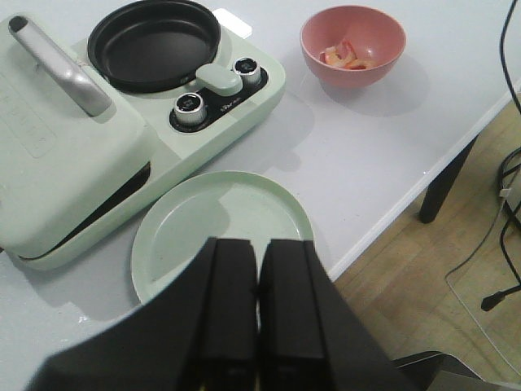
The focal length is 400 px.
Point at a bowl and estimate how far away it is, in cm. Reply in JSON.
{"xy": [375, 36], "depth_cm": 55.3}
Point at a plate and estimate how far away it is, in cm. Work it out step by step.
Position in the image: (226, 204)
Edge pixels: (132, 250), (298, 203)
Apparent span = √((298 − 132)² + (250 − 203)²) = 173 px
Actual span ≈ 17.6 cm
Depth = focal length × actual span ÷ apparent span = 400 × 17.6 ÷ 173 = 40.7 cm
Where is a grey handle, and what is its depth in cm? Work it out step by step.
Position in the image: (62, 68)
Edge pixels: (49, 73), (67, 55)
Apparent span = √((67 − 49)² + (73 − 55)²) = 25 px
Actual span ≈ 2.3 cm
Depth = focal length × actual span ÷ apparent span = 400 × 2.3 ÷ 25 = 36.8 cm
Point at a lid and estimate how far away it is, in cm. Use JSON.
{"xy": [66, 158], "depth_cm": 35.4}
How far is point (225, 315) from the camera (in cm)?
8.1
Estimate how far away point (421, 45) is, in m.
0.586
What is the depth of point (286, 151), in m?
0.490
